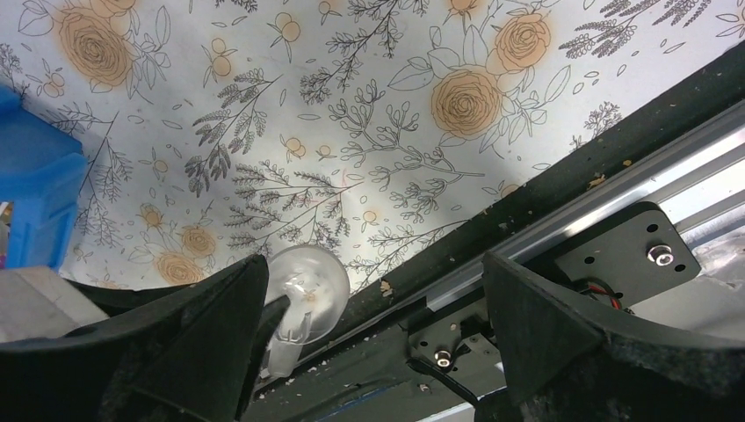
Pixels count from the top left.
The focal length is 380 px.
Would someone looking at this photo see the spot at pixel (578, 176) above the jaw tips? Yes.
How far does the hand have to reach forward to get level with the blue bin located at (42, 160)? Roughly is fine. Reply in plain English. The blue bin: 88 mm.
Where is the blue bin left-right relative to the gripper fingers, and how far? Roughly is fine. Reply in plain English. 200 mm to the left or so.
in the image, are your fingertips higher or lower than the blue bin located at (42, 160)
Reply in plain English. In the image, the fingertips appear lower than the blue bin located at (42, 160).
